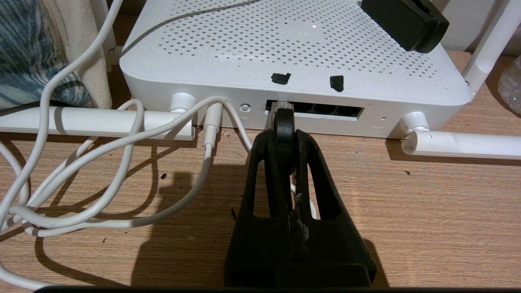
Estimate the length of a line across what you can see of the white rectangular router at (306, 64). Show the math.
Physical size ≈ 19.7 cm
Edge pixels: (123, 52), (460, 74)
Size in pixels = sqrt((460 - 123)^2 + (74 - 52)^2) = 338 px
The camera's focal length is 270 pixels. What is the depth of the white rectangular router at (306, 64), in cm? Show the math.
Depth = focal length * physical size / size in pixels = 270 * 19.7 / 338 = 15.7 cm
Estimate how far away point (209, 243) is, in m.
0.12
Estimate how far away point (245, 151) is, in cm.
15.6
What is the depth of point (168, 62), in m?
0.14
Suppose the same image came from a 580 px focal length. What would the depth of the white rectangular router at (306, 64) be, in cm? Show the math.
Depth = focal length * physical size / size in pixels = 580 * 19.7 / 338 = 33.8 cm
